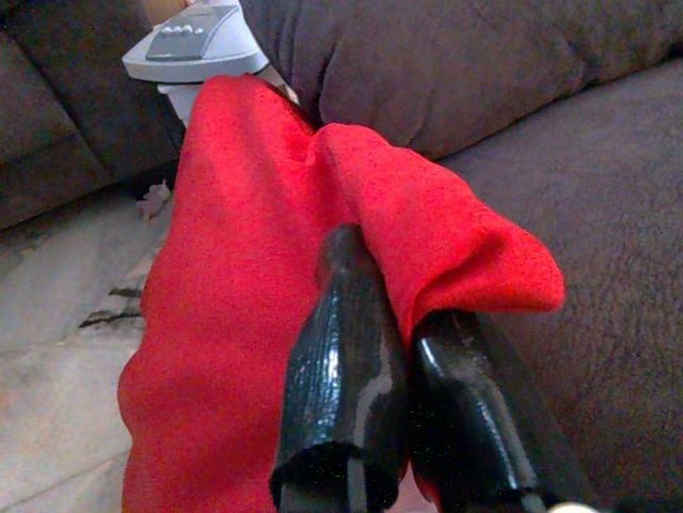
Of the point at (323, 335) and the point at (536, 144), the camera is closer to the point at (323, 335).
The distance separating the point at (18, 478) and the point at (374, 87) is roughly 75.8 cm.
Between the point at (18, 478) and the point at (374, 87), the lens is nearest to the point at (374, 87).
